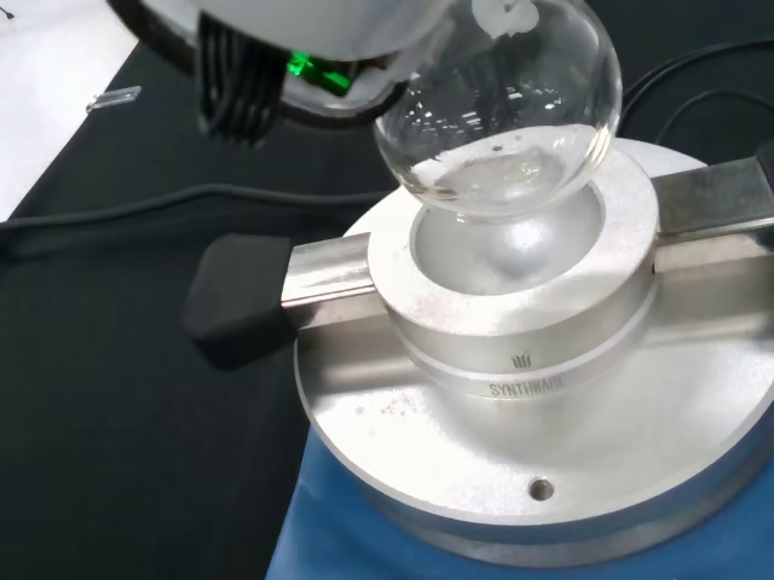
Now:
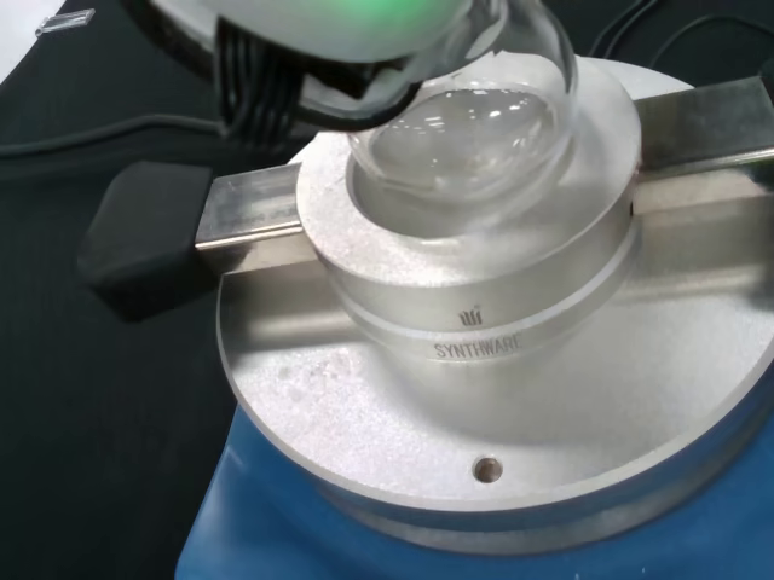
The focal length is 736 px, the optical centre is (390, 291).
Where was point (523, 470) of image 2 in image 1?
[572, 489]
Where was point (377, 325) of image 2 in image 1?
[440, 369]
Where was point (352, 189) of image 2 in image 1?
[416, 254]
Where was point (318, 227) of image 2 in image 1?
[389, 287]
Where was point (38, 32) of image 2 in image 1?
[88, 108]
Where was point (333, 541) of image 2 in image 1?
[401, 560]
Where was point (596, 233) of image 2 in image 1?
[625, 289]
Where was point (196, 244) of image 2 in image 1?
[282, 303]
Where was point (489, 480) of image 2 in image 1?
[543, 498]
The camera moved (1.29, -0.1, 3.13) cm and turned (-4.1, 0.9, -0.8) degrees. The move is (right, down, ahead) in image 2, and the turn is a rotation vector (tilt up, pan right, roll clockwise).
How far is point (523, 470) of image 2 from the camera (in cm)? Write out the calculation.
Same point in image 1: (572, 489)
Lens distortion: small
Without the rotation = (572, 489) rotated by (4.1, -0.9, 0.8) degrees = (555, 435)
Shift in y = 435 − 470 = -35 px
Pixels from centre = 435 − 291 = 144 px
Depth = (focal length × move down − pixels from centre × move ahead) ÷ shift = (736 × (-0.1) − 144 × 3.13) ÷ (-35) = (-73.6 − 450.72) ÷ (-35) = -524.32 ÷ (-35) = 15.0 cm
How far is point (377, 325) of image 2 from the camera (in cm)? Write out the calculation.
Same point in image 1: (440, 369)
Lens distortion: small
Without the rotation = (440, 369) rotated by (4.1, -0.9, 0.8) degrees = (427, 317)
Shift in x = 427 − 377 = 50 px
Pixels from centre = 427 − 390 = 37 px
Depth = (focal length × move right − pixels from centre × move ahead) ÷ shift = (736 × 1.29 − 37 × 3.13) ÷ 50 = (949.44 − 115.81) ÷ 50 = 833.63 ÷ 50 = 16.7 cm
